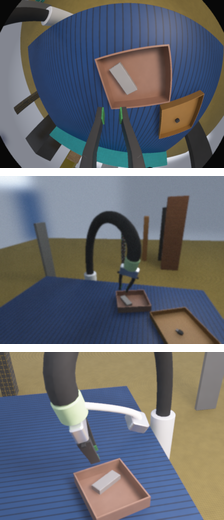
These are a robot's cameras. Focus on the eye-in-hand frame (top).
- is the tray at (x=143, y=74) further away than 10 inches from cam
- no
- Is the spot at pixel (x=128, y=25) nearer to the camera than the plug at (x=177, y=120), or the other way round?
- the spot at pixel (x=128, y=25)
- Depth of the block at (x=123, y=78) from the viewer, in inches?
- 6.8 inches
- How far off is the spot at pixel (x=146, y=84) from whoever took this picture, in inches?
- 7.1 inches
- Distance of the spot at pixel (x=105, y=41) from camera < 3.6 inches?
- no
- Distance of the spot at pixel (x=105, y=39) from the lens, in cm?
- 16.2 centimetres
